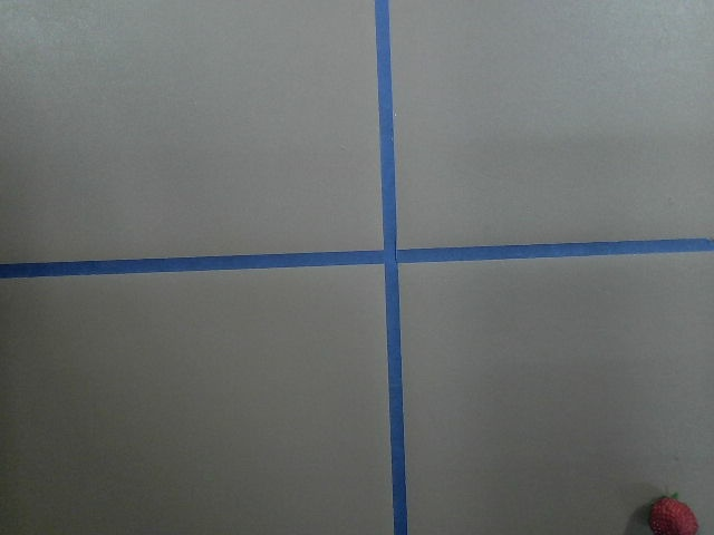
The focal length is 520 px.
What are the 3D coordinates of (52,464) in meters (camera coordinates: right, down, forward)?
(-0.223, 0.142, 0.379)

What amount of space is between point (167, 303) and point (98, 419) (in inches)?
3.91

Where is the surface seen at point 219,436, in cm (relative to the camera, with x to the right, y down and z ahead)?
(-10.1, 12.2, 38.0)

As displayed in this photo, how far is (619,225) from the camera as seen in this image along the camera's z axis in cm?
38.0

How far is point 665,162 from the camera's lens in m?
0.38

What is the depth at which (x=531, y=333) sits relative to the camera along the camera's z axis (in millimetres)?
381

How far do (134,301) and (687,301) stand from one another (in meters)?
0.41

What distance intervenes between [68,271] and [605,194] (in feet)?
1.29

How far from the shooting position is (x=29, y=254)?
37.4 cm

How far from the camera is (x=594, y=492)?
0.39 meters

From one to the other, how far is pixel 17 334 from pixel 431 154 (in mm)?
327

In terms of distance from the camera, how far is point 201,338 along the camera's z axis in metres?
0.38

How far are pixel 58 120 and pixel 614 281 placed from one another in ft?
1.38

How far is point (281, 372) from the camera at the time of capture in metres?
0.38

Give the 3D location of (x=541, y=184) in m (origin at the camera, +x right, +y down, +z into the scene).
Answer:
(0.134, -0.063, 0.378)

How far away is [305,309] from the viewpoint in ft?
1.24

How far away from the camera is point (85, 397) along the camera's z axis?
1.239 ft

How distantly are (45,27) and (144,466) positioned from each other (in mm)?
325
